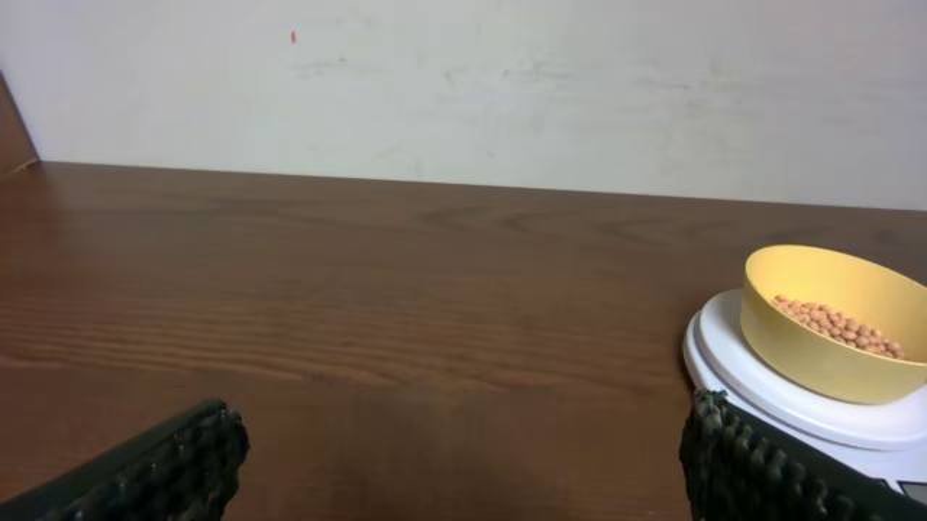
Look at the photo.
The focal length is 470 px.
How far is the scale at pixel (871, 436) displaced sideways from the gripper fingers? Round it.
0.22 meters right
What vertical jog, in the gripper's frame, puts the fingertips in line with the scale? Round it.
0.13 meters down
Lateral offset, tool tip to the pale yellow-green bowl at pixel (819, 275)? Round it.
0.25 meters right
